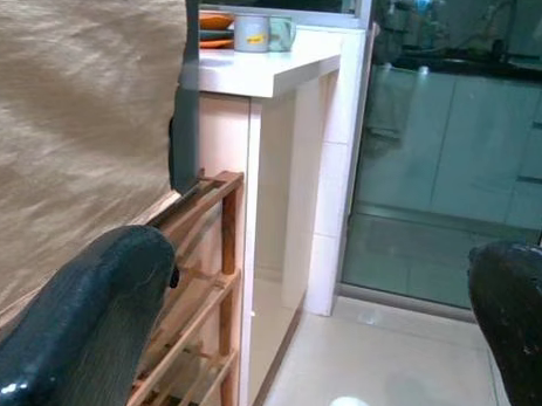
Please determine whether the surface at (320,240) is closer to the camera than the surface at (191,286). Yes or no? No
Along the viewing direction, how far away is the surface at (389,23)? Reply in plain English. 118.3 cm.
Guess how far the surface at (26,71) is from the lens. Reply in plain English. That's 32.6 cm.
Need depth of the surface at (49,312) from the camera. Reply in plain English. Around 6.5 cm.
